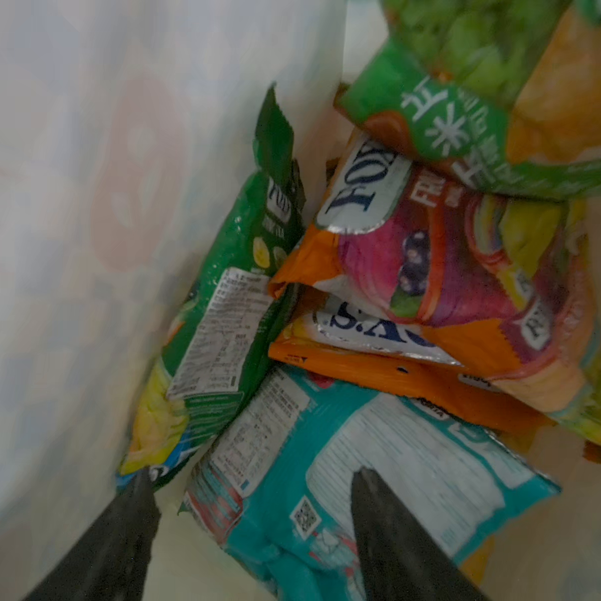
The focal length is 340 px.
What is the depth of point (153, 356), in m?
0.133
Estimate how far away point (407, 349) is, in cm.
15.8
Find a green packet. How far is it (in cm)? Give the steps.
Location: (213, 361)
Edge pixels: (161, 485), (296, 164)
Size in the image = sqrt((296 - 161)^2 + (485 - 164)^2) = 348 px
Physical size ≈ 15.4 cm
Depth = focal length * physical size / size in the image = 340 * 15.4 / 348 = 15.0 cm
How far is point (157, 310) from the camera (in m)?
0.121
